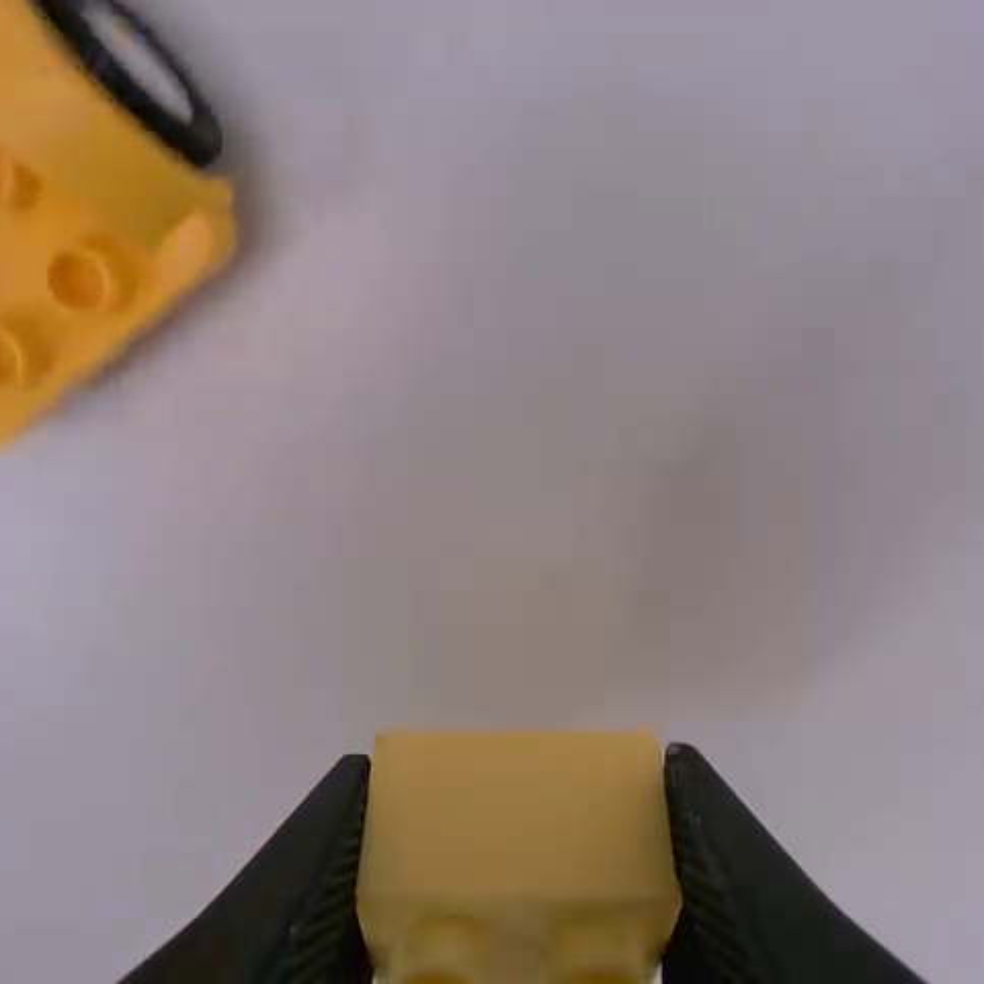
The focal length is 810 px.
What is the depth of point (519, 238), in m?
0.117
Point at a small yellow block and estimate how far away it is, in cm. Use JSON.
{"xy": [517, 862], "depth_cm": 7.7}
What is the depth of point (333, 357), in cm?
12.4
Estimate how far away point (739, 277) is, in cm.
11.9
